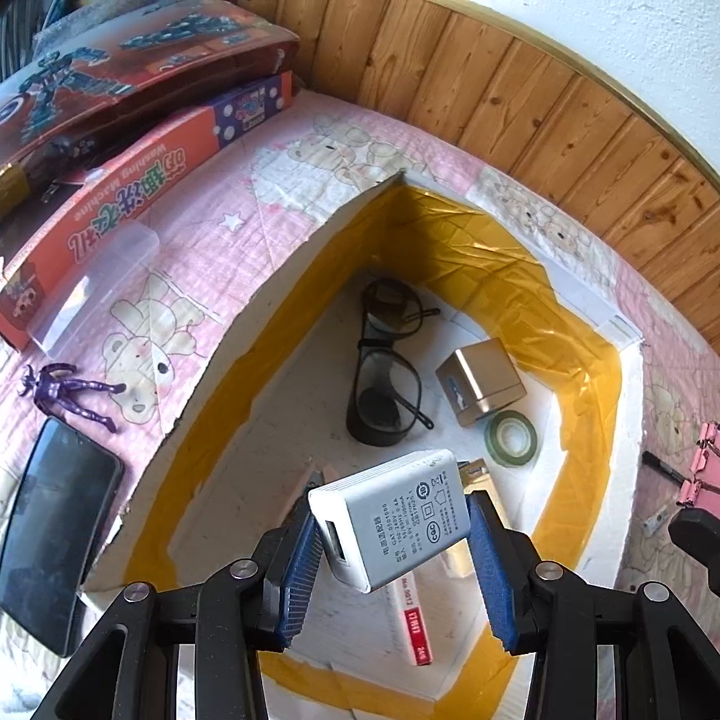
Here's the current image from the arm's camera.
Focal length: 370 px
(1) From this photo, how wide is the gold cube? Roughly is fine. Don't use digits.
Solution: two inches
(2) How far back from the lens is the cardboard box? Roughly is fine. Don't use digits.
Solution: nine inches
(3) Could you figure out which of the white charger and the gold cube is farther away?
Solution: the gold cube
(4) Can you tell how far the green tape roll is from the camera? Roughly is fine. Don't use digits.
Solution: twelve inches
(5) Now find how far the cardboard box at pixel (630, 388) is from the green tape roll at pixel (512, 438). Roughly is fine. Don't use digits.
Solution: four inches
